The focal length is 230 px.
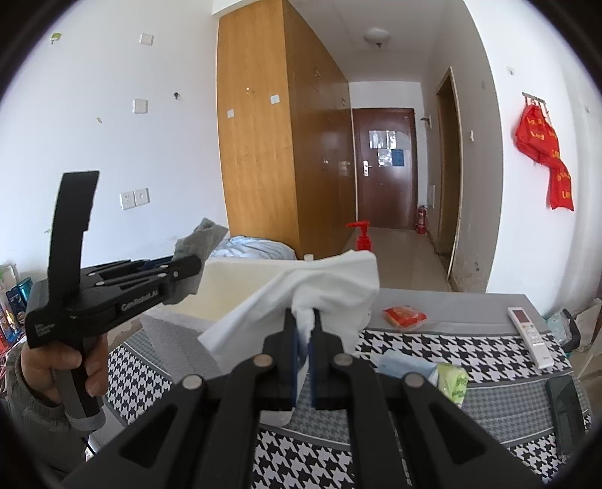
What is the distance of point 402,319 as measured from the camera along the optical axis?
0.389 m

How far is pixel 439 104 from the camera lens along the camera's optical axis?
182.5 centimetres

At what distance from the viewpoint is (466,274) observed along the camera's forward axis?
4.772 ft

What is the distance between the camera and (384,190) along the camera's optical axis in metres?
3.497

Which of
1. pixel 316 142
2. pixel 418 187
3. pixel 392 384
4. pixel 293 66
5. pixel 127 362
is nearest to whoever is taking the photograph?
pixel 392 384

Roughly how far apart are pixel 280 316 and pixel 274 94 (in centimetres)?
153.8

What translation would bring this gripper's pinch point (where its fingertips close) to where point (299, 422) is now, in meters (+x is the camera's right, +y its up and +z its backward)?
(-0.004, -0.178, -0.111)

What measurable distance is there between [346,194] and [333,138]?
0.903 metres

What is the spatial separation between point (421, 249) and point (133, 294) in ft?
10.155

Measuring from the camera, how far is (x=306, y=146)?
1.521 metres

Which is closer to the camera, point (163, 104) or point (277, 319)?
point (277, 319)

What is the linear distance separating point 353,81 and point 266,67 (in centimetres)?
262.3

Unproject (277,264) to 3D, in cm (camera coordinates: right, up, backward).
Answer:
(-3.4, -1.2, -32.4)

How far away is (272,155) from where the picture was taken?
138.9 cm

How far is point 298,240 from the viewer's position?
1560mm

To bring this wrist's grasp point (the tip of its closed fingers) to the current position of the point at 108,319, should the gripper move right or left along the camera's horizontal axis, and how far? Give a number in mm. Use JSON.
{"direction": "left", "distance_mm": 120}

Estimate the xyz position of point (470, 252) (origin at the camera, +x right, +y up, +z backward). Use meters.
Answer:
(1.280, 0.030, -1.407)

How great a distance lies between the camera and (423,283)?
1949 millimetres

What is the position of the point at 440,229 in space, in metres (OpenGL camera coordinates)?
(1.659, 0.322, -2.398)

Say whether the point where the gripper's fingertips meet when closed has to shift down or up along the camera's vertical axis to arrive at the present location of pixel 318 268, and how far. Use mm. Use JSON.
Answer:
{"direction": "up", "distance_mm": 29}

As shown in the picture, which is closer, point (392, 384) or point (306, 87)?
point (392, 384)

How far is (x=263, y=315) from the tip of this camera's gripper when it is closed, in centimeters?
2.3

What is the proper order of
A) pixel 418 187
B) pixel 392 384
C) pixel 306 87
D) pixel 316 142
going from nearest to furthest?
pixel 392 384, pixel 306 87, pixel 316 142, pixel 418 187

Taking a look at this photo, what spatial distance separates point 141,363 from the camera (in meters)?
0.328

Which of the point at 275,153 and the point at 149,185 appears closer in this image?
the point at 149,185

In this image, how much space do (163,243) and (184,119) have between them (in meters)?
0.805

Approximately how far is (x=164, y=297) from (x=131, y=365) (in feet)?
1.104
